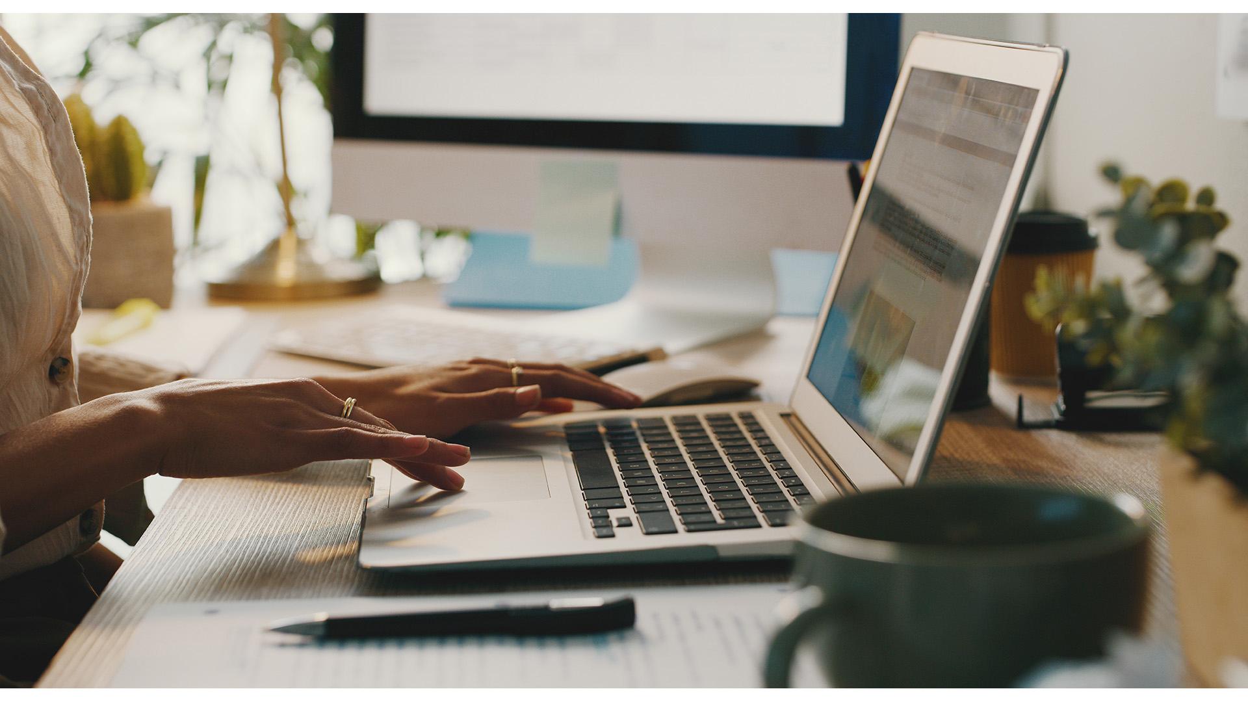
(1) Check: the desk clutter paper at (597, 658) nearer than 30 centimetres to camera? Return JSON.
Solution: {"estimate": false}
